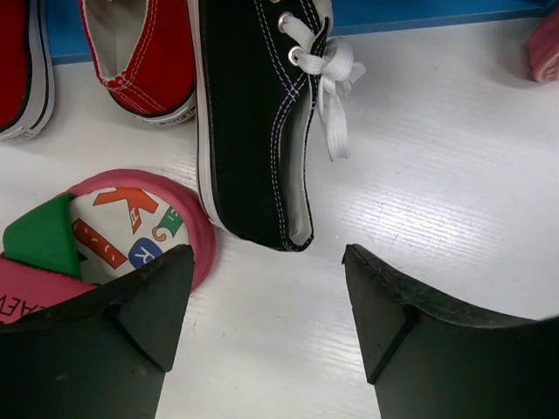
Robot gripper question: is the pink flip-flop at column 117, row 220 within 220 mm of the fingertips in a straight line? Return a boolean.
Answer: true
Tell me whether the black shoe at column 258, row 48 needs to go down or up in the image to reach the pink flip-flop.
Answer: down
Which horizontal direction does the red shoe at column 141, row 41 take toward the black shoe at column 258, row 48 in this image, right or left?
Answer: right
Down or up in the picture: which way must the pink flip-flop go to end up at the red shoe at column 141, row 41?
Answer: up
